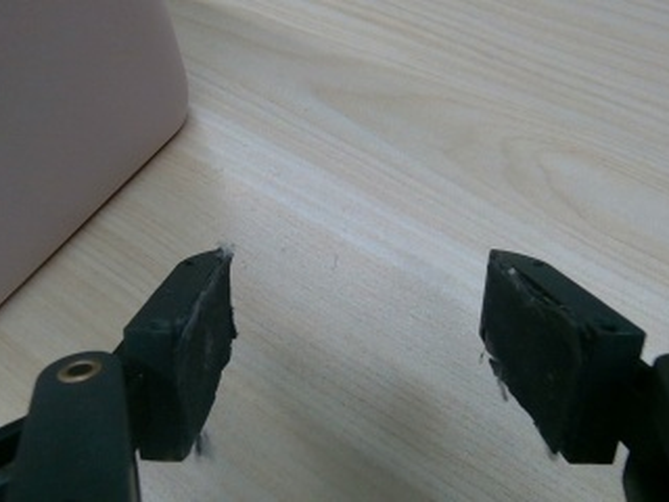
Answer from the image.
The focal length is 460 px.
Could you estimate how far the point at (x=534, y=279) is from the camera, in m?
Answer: That's 0.085 m.
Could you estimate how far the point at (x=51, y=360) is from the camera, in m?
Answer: That's 0.125 m.
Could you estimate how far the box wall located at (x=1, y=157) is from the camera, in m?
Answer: That's 0.108 m.
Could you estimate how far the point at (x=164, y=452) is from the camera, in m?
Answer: That's 0.072 m.
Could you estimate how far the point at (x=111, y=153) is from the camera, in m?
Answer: That's 0.139 m.
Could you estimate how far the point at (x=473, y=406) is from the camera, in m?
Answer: That's 0.125 m.
